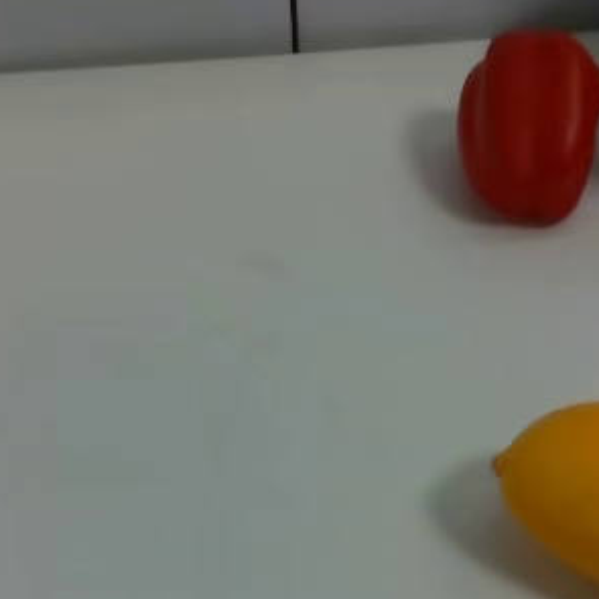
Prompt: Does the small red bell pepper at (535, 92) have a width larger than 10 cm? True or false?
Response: false

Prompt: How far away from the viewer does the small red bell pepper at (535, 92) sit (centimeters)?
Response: That's 53.6 cm.

